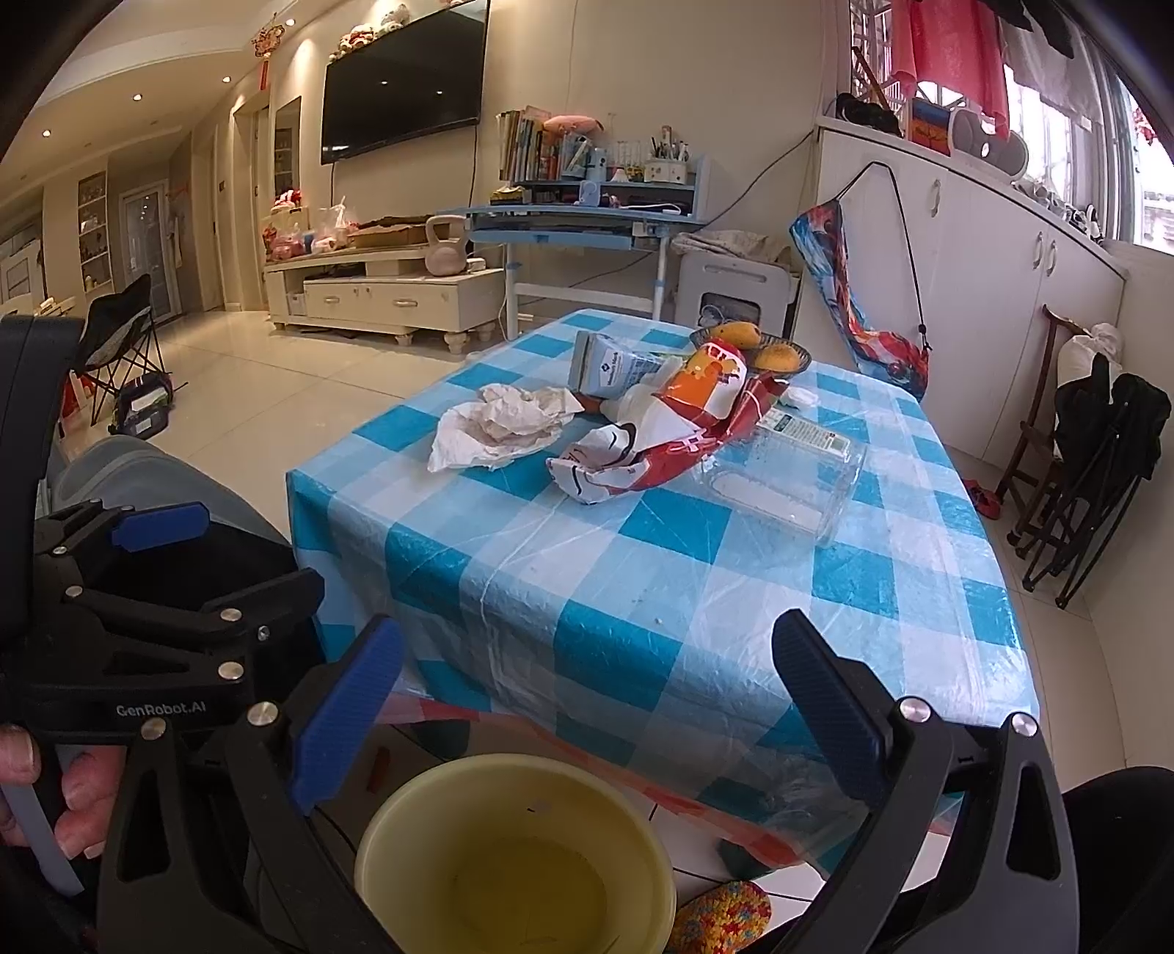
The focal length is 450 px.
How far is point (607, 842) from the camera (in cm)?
31.4
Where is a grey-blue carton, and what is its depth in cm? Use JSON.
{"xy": [606, 367], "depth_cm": 31.0}
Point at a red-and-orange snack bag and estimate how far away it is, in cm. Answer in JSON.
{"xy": [683, 425], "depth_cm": 21.9}
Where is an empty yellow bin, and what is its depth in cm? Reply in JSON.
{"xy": [514, 852], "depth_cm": 37.3}
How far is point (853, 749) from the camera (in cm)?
6.6
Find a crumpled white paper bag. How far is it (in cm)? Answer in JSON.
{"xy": [500, 425], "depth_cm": 28.2}
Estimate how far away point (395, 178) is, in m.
1.676
